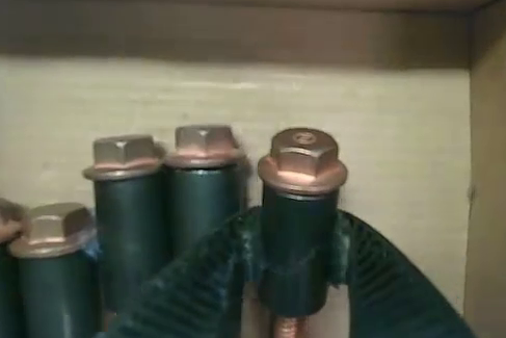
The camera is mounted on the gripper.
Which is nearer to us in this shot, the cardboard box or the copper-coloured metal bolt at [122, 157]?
copper-coloured metal bolt

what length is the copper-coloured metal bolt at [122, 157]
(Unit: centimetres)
1.5

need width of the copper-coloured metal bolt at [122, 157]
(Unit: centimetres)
1.0

